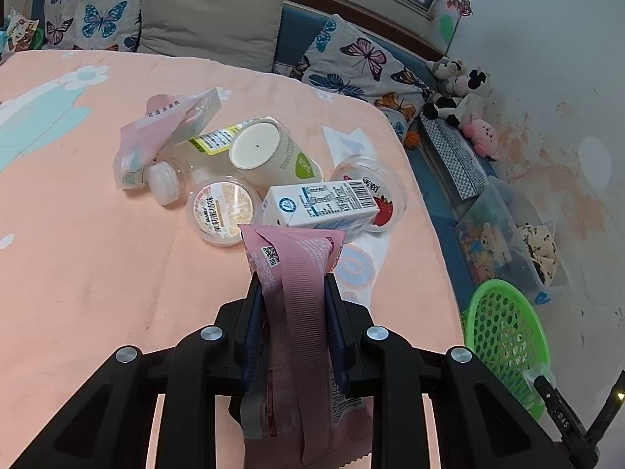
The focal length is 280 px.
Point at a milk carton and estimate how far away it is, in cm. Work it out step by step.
Location: (321, 203)
Edges: (261, 216), (377, 207)
Size in the image = sqrt((377 - 261)^2 + (216 - 207)^2) = 116 px
Actual size: about 11.2 cm
Depth = focal length * actual size / size in the image = 280 * 11.2 / 116 = 27.0 cm
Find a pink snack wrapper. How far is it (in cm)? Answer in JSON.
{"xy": [296, 311], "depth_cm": 10.7}
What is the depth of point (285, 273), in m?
0.113
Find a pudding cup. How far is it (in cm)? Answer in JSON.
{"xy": [222, 210], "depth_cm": 25.5}
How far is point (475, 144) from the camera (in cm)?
103.3
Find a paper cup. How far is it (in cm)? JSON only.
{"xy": [269, 153], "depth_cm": 23.0}
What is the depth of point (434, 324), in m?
0.277
